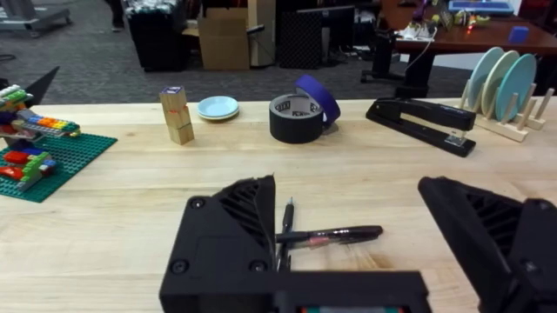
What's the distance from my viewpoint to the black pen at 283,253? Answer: 34.4 cm
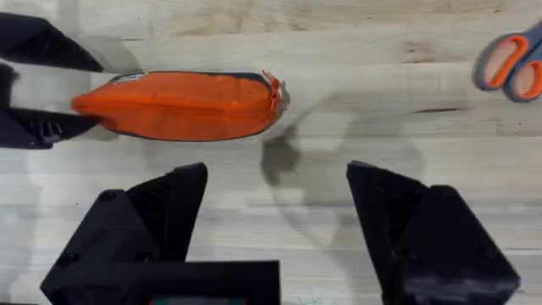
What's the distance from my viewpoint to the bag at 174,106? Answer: 32.0 cm
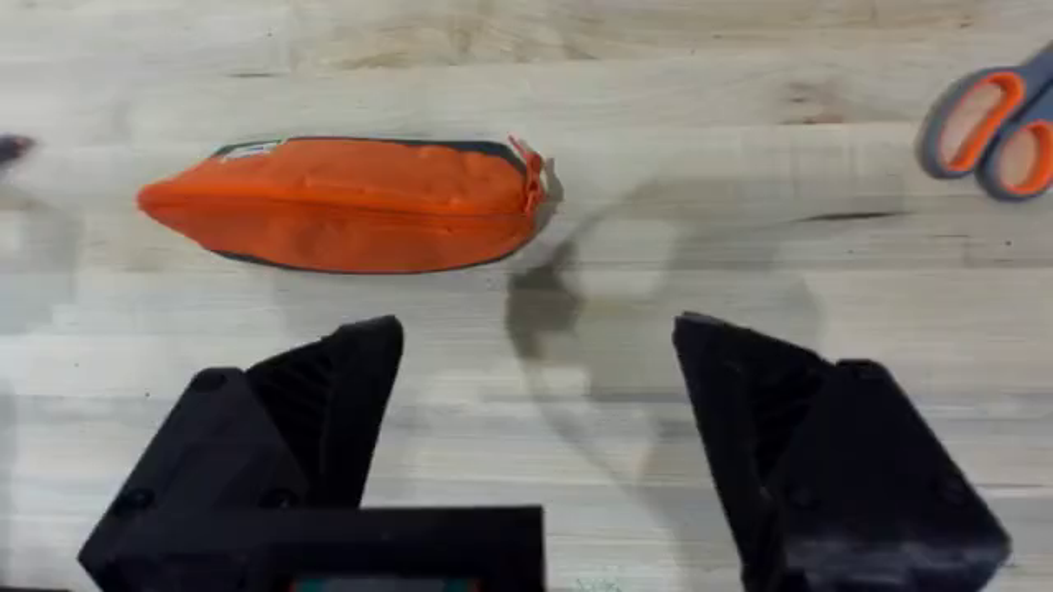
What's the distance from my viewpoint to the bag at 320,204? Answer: 32.1 cm
